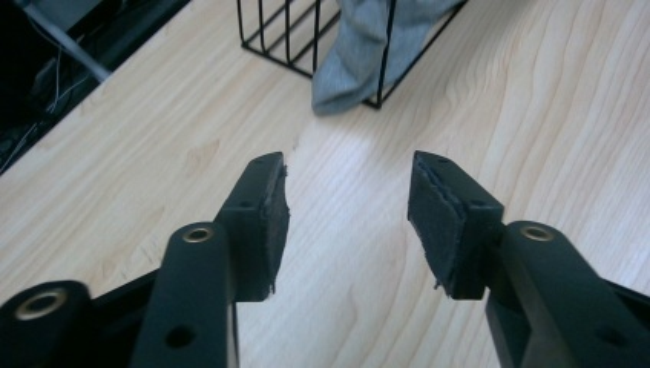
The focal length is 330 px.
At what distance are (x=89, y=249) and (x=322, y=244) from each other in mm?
186

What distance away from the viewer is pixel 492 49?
0.808 ft

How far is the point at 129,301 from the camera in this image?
0.212 feet

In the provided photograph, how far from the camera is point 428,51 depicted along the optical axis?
0.854 feet

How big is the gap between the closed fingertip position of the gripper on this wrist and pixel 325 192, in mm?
115

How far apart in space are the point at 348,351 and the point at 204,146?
0.626ft

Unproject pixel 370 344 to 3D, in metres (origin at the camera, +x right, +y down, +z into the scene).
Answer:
(0.024, 0.086, 0.179)

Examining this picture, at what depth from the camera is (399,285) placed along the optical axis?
188mm

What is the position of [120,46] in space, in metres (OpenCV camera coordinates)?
(-0.975, -0.655, 1.572)

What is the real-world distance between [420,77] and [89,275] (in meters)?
0.29

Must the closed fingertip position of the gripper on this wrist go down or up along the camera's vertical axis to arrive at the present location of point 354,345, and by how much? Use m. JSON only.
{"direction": "down", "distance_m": 0.086}

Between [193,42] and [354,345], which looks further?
[193,42]

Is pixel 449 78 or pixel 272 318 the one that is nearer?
pixel 272 318

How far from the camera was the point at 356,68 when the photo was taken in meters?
0.23

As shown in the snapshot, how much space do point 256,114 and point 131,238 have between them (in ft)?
0.45

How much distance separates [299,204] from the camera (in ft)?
0.74

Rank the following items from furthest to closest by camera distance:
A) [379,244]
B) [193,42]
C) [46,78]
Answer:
1. [46,78]
2. [193,42]
3. [379,244]

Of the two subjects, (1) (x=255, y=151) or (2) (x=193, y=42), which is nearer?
(1) (x=255, y=151)

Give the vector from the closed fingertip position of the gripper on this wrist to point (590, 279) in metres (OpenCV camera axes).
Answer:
(0.038, 0.015, -0.053)

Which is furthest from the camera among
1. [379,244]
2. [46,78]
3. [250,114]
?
[46,78]

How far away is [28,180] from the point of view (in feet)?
1.03

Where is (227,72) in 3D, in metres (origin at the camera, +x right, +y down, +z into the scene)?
(-0.091, -0.104, 0.309)

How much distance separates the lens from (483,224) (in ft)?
0.25

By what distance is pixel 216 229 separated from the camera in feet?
0.24

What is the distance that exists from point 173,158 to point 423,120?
0.20 meters

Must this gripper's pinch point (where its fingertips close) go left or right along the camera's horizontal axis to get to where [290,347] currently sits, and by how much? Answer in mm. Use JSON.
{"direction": "left", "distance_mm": 29}
